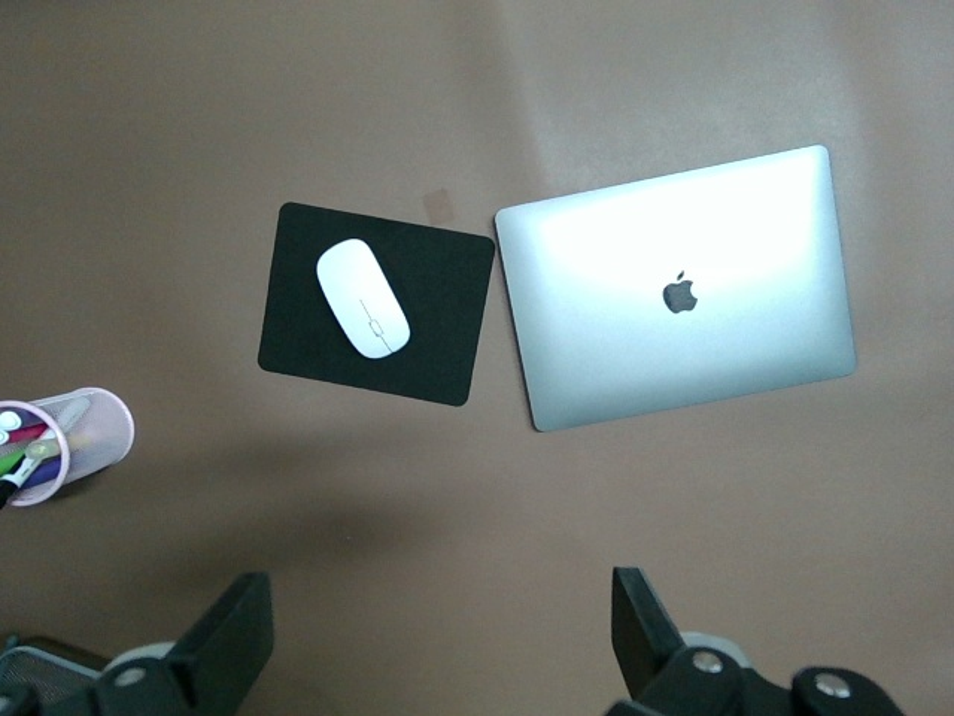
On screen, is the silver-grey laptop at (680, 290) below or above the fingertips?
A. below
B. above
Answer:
B. above
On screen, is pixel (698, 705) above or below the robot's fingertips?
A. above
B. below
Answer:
B. below
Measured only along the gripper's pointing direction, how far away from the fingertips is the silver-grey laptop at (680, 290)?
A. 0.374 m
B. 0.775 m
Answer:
A. 0.374 m
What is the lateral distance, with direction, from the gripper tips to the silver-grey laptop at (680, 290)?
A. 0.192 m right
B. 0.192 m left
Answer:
A. 0.192 m right
